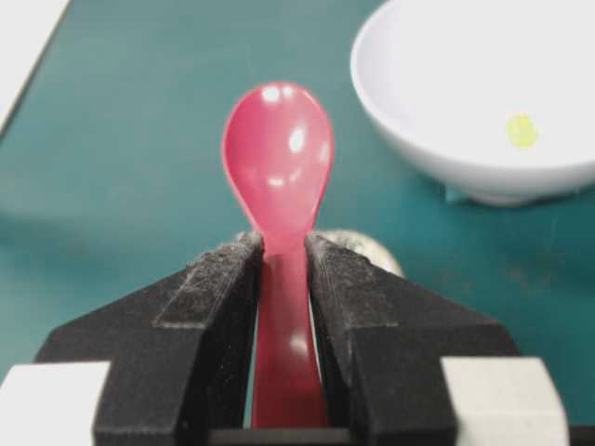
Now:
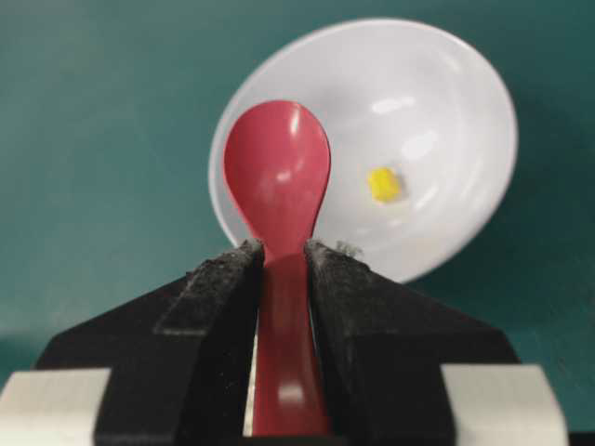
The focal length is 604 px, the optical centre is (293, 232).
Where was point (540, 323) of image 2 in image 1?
out of view
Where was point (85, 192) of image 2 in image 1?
[181, 113]
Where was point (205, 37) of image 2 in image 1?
[332, 18]
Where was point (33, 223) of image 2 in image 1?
[118, 130]
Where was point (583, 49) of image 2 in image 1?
out of view
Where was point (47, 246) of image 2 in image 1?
[127, 150]
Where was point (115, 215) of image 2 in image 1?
[207, 134]
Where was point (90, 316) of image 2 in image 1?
[156, 213]
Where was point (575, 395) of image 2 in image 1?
out of view
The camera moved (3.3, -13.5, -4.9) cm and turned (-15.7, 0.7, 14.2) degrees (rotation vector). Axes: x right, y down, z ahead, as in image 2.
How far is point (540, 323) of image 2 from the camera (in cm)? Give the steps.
Match in image 1: out of view, so can't triangulate
Depth ≈ 30.2 cm
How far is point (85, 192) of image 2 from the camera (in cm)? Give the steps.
Match in image 1: (181, 113)
Lens distortion: small
With the camera's turn undone = (181, 113) rotated by (15.7, -0.7, -14.2) degrees = (113, -36)
Disparity in y = -36 − 192 = -228 px
Pixels from centre = -36 − 232 = -268 px
Depth = (focal length × move down − pixels from centre × move ahead) ÷ disparity = (604 × (-13.5) − (-268) × (-4.9)) ÷ (-228) = (-8154 − 1313.2) ÷ (-228) = -9467.2 ÷ (-228) = 41.5 cm
